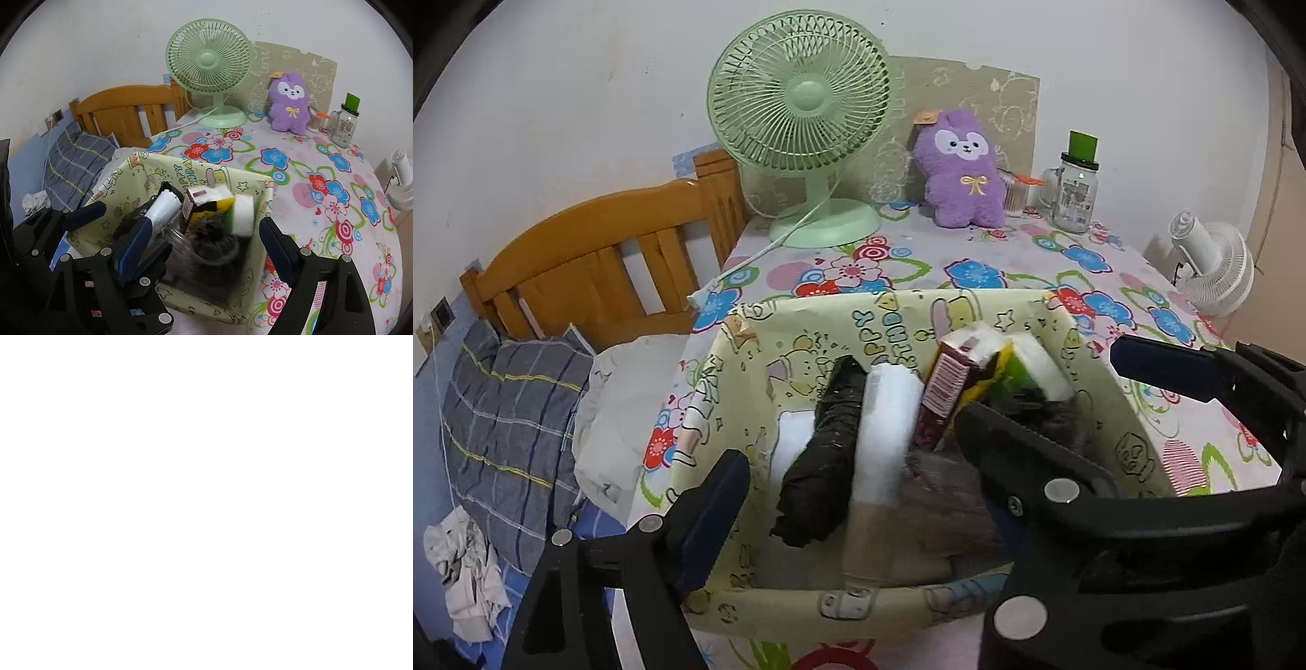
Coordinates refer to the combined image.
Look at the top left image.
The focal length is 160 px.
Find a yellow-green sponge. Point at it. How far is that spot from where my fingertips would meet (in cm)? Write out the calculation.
Where the fingertips would meet: pixel (206, 220), depth ≈ 12.9 cm
Yellow-green sponge: pixel (240, 211), depth ≈ 16.2 cm
Ahead = object depth - fingertip depth = 16.2 - 12.9 = 3.3 cm
Right of the fingertips ≈ 3.6 cm
Down from the fingertips ≈ 0.1 cm
Straight-line distance = √(ahead² + right² + down²) = √(3.3² + 3.6² + 0.1²) = 4.9 cm
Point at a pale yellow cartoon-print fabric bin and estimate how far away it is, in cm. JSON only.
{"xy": [121, 180], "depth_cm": 20.0}
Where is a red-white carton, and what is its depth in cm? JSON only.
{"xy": [189, 204], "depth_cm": 15.5}
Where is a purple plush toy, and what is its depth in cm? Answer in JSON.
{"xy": [290, 103], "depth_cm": 39.9}
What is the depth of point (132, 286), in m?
0.07
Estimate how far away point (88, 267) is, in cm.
5.6
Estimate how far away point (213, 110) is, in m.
0.47
